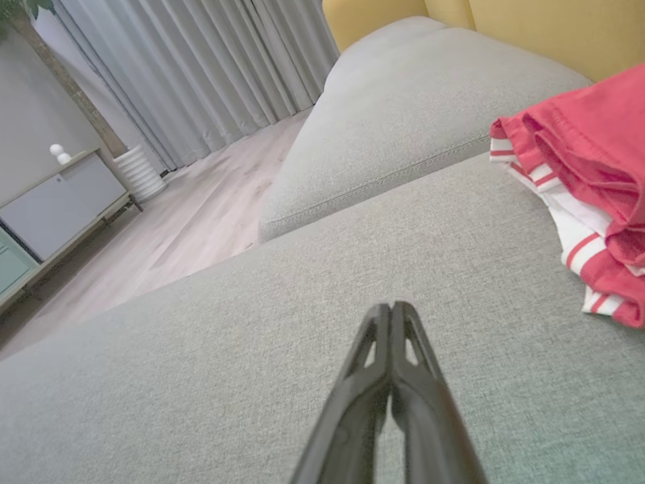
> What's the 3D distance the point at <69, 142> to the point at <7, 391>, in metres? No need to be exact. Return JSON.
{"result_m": 3.2}
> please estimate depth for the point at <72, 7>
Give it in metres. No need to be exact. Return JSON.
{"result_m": 3.5}
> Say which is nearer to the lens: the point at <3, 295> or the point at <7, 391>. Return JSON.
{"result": "point at <7, 391>"}
